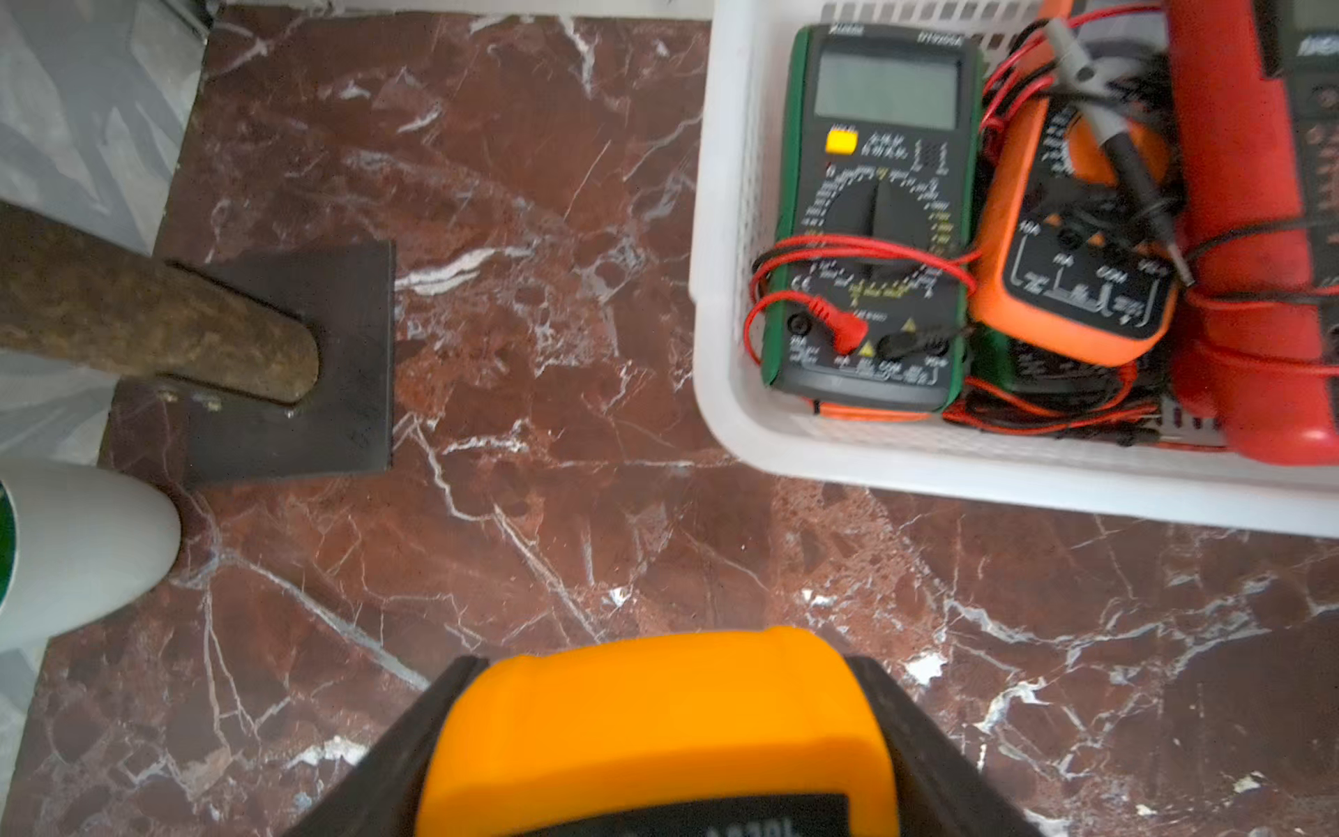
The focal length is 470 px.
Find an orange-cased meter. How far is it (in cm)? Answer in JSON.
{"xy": [681, 725], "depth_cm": 6.6}
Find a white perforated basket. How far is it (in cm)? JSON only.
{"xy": [927, 457], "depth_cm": 17.0}
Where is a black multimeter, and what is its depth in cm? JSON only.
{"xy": [886, 85], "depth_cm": 21.4}
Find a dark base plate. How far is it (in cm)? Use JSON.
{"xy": [248, 440], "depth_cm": 30.7}
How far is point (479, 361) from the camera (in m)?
0.30
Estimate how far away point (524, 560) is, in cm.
28.3
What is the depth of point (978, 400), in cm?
24.7
